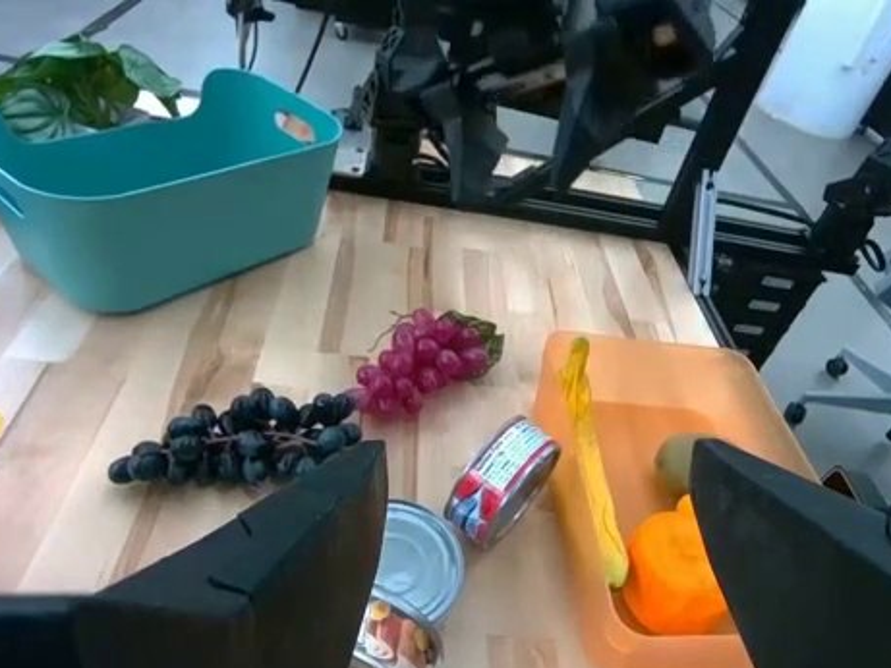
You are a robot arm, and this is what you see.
sideways move to the silver can near 501,483: left by 0.2 cm
remaining fingertip advance to the silver can near 501,483: 23.1 cm
